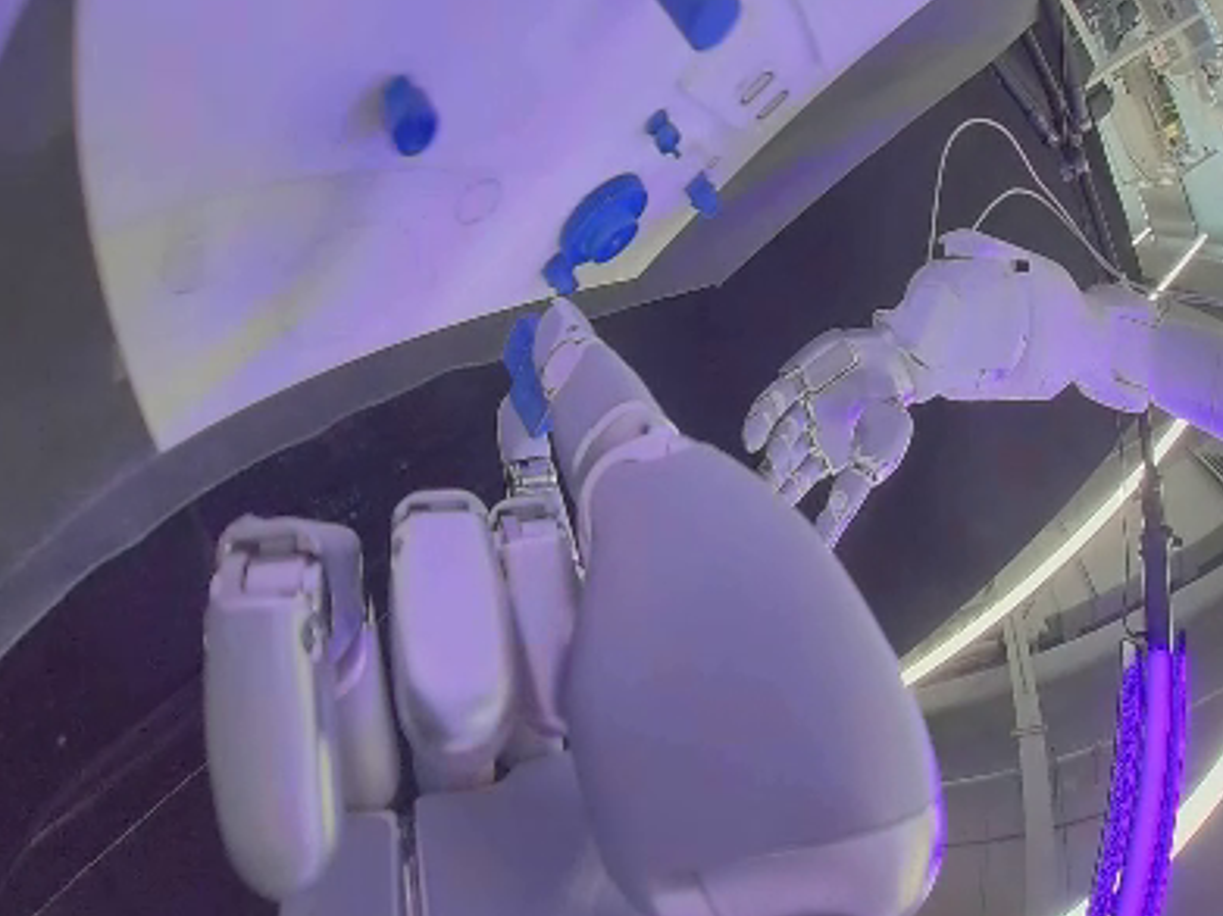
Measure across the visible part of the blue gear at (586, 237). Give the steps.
Physical size ≈ 7.7 cm
Endpoints: (545, 272), (646, 188)
Size in the image = √((646 - 545)² + (272 - 188)²) = 131 px
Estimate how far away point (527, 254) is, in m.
0.233
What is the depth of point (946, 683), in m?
2.485
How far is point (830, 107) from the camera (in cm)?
29.2
